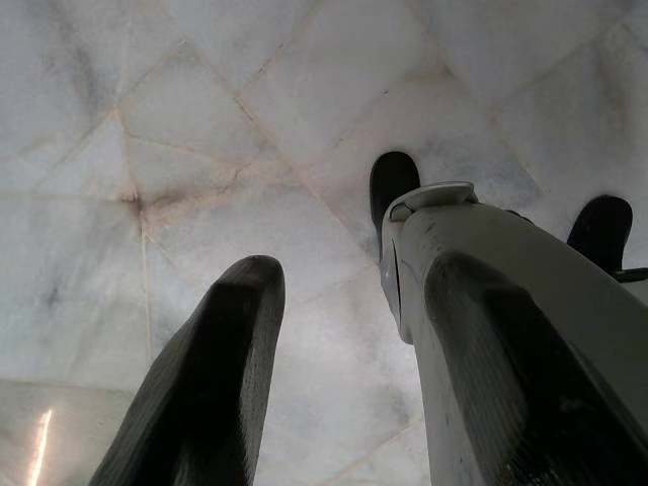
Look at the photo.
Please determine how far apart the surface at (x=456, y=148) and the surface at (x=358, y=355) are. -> 35.8 cm
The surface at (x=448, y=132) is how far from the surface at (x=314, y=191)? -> 21.7 cm
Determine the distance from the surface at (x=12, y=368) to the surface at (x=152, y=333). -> 28.1 cm
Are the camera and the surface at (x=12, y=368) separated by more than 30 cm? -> yes
